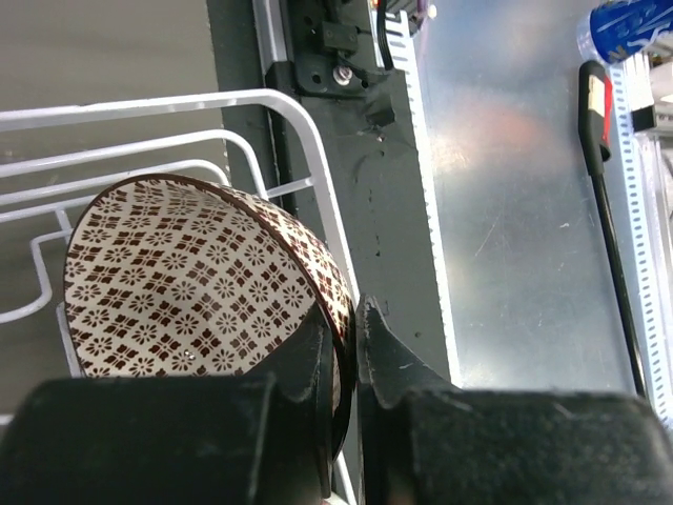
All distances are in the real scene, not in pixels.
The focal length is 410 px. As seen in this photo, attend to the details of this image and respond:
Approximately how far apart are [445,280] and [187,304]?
218 millimetres

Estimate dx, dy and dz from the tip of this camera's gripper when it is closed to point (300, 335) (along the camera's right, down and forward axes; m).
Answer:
(-0.012, 0.002, -0.044)

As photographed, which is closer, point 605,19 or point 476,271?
point 476,271

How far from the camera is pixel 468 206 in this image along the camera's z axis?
1.183 ft

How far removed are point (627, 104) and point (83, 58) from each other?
2.049 feet

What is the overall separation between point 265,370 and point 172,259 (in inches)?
4.34

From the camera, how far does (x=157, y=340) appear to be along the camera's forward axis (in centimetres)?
18.3

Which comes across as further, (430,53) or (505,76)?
(505,76)

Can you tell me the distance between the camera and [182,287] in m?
0.181

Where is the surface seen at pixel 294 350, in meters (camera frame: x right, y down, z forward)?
(-0.011, 0.023, 0.095)

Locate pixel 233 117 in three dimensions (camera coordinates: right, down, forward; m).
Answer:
(-0.069, -0.088, 0.264)

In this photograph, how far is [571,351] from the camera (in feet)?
1.413

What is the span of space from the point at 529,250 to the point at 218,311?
0.328 metres

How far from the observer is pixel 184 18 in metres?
0.243

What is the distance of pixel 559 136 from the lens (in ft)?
1.475

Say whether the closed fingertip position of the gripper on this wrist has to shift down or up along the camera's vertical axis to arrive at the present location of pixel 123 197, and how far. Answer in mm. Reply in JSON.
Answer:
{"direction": "up", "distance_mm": 40}

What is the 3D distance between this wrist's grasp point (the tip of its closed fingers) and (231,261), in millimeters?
54

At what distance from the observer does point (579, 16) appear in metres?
0.491

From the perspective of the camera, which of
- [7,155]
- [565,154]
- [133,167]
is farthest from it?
[565,154]

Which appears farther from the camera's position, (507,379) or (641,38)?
(641,38)

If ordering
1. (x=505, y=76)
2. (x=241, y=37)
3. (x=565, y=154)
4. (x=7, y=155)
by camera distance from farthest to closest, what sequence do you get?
(x=565, y=154) → (x=505, y=76) → (x=241, y=37) → (x=7, y=155)

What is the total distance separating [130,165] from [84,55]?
6.1 centimetres

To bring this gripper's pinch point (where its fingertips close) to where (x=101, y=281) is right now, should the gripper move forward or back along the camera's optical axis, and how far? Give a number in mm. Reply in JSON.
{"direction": "forward", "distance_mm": 23}

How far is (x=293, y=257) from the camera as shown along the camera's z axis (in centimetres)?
11.8

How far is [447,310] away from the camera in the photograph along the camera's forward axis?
33.6 cm

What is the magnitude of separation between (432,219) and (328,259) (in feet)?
0.708

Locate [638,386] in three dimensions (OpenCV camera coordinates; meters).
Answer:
(0.365, 0.164, 0.498)
